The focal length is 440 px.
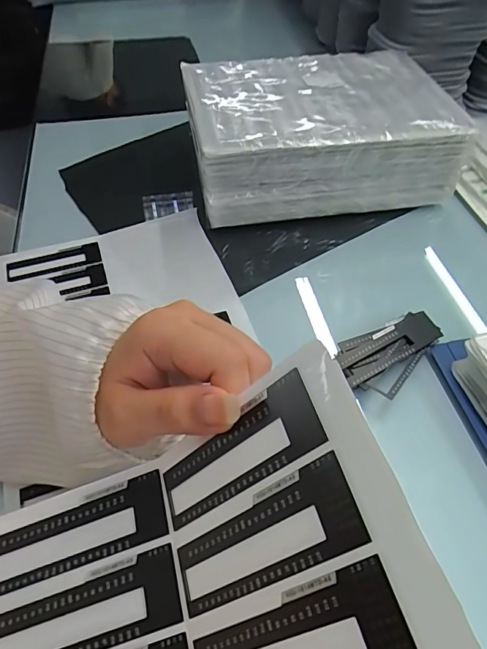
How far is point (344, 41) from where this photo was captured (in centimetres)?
66.1

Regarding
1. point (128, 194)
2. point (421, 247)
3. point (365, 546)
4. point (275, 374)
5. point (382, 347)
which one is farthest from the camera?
point (128, 194)

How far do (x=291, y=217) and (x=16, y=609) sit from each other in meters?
0.39

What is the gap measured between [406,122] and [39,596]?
46.5cm

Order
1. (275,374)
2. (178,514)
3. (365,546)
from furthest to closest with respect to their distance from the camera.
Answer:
(178,514) > (275,374) > (365,546)

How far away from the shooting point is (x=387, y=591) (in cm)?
12.7

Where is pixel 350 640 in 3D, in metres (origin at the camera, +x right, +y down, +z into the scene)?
(0.031, 0.093, 0.131)

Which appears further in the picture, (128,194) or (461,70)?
(128,194)

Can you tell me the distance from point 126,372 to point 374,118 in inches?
14.45

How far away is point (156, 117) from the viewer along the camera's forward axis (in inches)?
23.91

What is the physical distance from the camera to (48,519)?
8.21 inches

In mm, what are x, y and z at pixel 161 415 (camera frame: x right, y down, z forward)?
(-34, 38, 184)

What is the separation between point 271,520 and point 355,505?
0.03 metres

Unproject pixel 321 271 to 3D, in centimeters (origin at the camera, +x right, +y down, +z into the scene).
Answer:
(9.5, -6.5, 53.9)

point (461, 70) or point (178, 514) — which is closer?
point (178, 514)

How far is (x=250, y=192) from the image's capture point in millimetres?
433

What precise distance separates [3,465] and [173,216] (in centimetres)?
27.3

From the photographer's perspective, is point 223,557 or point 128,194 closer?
point 223,557

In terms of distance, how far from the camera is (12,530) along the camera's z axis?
0.21 meters

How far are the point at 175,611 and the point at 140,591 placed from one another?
1.8 centimetres

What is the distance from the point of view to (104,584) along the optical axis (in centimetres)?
18.9

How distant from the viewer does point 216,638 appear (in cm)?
16.3

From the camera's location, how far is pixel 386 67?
49.6 cm
